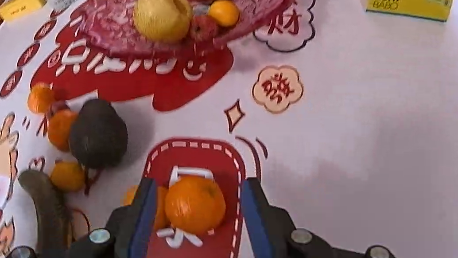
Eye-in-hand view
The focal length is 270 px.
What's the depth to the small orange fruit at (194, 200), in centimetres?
Around 17.9cm.

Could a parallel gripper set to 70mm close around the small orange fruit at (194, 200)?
Yes.

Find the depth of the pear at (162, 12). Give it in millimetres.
Around 270mm.

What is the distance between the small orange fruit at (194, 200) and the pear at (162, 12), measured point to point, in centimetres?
Around 19.3cm.

